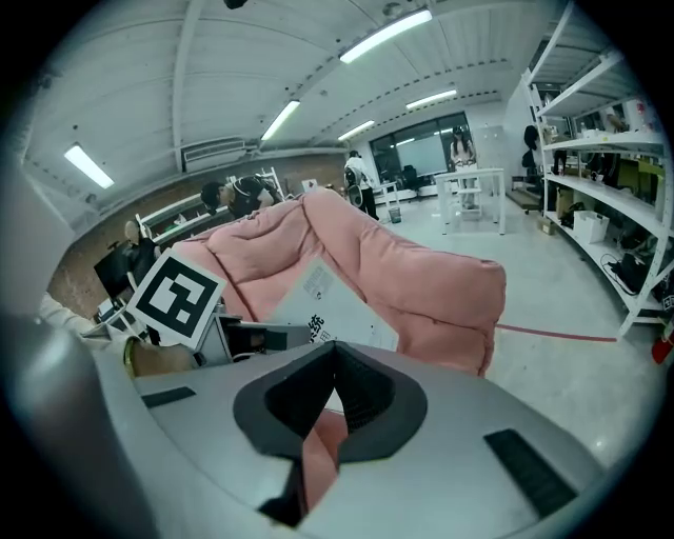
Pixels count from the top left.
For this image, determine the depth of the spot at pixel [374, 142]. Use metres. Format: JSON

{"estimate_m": 4.390}

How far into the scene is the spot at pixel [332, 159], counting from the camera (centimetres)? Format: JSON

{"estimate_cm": 463.6}

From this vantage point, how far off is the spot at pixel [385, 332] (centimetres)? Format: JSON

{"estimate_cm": 30.0}

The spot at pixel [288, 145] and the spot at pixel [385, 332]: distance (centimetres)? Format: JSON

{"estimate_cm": 505.0}

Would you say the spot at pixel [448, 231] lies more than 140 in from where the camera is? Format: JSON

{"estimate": false}

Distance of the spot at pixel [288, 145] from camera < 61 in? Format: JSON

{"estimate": false}

